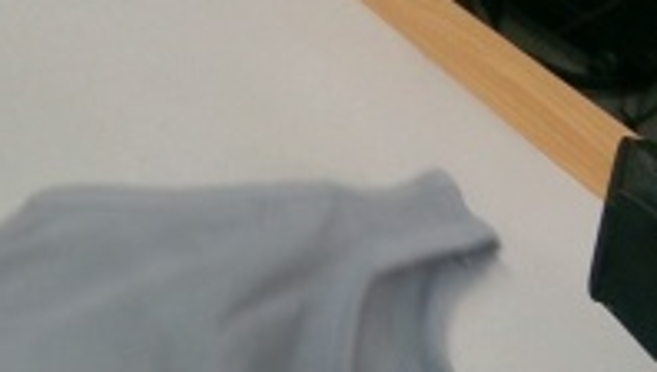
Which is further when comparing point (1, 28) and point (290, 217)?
point (1, 28)

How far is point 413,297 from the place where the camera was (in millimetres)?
319

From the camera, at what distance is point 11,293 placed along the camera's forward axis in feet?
0.855

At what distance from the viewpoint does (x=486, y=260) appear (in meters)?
0.361

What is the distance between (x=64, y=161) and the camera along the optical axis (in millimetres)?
356

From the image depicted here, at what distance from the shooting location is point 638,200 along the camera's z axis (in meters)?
0.091

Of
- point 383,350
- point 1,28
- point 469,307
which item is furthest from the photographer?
point 1,28

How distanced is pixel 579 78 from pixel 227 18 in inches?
53.41

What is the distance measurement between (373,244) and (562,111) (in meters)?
0.251

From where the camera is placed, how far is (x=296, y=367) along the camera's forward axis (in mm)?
266

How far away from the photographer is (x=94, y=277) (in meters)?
0.266

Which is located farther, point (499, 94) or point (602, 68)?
point (602, 68)

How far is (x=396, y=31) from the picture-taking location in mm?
536

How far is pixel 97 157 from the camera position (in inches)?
14.23

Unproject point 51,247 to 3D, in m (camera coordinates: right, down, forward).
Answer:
(-0.108, 0.024, 0.271)

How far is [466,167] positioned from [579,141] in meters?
0.110

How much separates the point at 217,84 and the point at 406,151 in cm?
11.6

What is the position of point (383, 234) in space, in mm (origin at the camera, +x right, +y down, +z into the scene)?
(22, 20, 313)

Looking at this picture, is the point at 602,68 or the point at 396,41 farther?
the point at 602,68

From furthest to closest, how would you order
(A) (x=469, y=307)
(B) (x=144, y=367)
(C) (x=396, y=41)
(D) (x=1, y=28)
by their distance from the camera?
(C) (x=396, y=41)
(D) (x=1, y=28)
(A) (x=469, y=307)
(B) (x=144, y=367)

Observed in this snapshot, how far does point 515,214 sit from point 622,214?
0.995 ft

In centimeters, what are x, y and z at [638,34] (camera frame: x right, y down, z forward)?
(61.2, -30.7, 153.6)

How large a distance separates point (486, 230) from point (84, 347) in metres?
0.184
